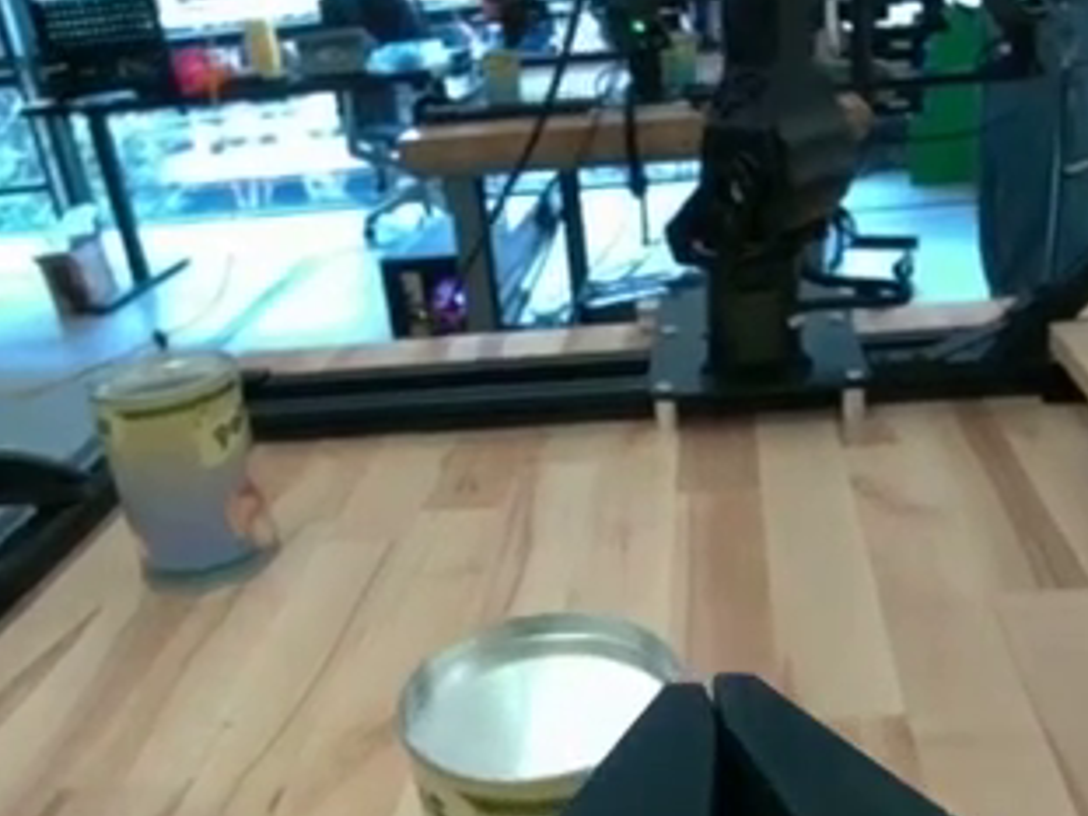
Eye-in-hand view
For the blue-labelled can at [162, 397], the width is 6.0 cm.
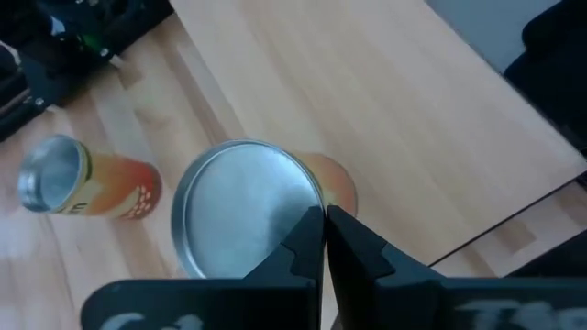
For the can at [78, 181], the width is 5.7 cm.
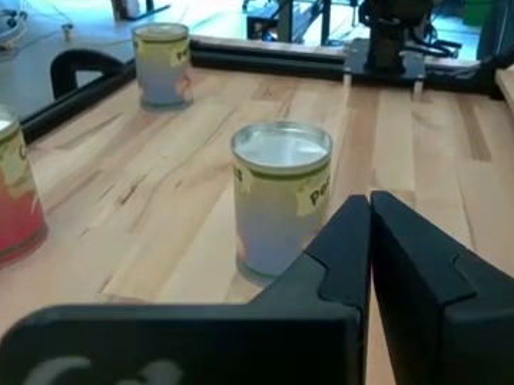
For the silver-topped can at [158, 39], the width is 6.0 cm.
